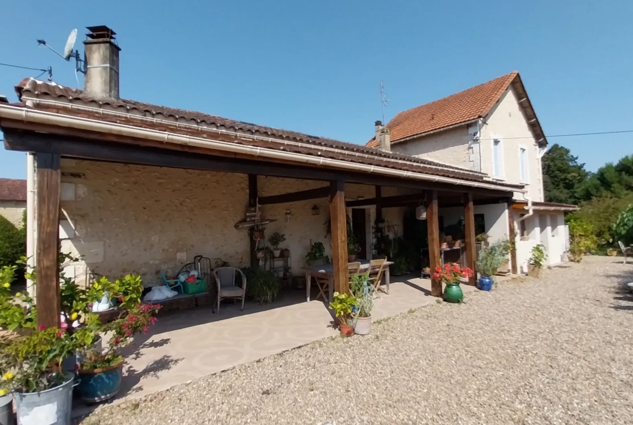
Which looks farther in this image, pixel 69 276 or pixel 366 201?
pixel 366 201

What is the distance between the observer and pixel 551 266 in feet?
42.9

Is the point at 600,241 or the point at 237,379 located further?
the point at 600,241

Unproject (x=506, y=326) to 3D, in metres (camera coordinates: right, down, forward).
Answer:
(3.20, 1.92, 5.30)

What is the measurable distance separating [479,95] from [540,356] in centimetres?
1150

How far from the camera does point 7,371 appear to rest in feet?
7.87

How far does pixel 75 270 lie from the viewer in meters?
5.26

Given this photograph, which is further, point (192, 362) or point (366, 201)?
point (366, 201)

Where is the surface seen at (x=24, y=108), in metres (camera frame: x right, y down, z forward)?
(-2.34, -0.83, 2.52)

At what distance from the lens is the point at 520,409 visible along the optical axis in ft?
9.45

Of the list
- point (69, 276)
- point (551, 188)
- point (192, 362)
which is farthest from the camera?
point (551, 188)

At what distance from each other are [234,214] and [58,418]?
5.06 metres

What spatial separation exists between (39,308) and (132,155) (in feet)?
5.49

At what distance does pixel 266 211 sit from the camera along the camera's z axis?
7.88m

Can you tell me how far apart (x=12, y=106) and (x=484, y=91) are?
47.3 feet

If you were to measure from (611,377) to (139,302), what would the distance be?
528cm

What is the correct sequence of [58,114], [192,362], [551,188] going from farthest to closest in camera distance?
1. [551,188]
2. [192,362]
3. [58,114]

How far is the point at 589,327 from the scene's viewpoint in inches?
206

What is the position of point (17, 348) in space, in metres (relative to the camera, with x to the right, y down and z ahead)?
(-2.30, 1.05, 2.39)

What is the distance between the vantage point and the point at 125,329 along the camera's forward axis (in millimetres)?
3102

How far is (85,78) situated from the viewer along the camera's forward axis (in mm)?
6005

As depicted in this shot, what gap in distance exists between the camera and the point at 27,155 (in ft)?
17.9

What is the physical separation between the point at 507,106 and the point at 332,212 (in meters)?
11.5
